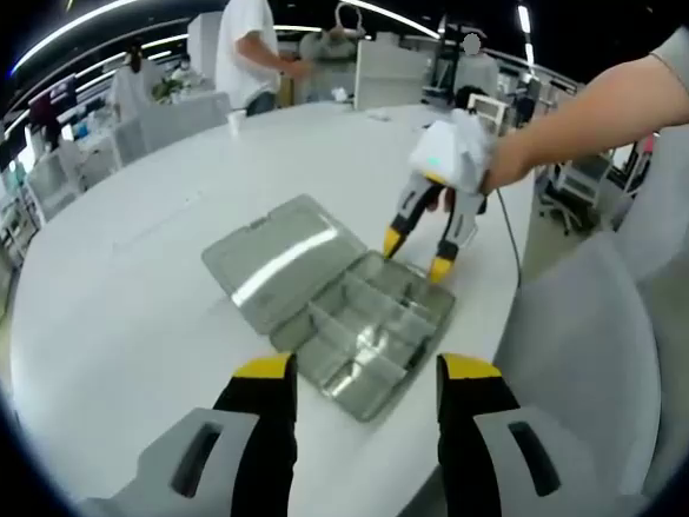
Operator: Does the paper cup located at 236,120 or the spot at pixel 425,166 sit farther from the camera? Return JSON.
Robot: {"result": "paper cup located at 236,120"}
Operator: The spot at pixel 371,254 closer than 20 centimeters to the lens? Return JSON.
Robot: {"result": false}
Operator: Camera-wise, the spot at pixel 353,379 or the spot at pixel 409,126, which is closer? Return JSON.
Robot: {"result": "spot at pixel 353,379"}
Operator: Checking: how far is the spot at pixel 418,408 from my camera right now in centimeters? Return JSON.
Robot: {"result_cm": 20.9}
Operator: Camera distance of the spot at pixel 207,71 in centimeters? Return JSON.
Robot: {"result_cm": 229.6}
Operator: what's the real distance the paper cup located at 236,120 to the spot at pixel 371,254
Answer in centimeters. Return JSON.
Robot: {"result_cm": 78.6}
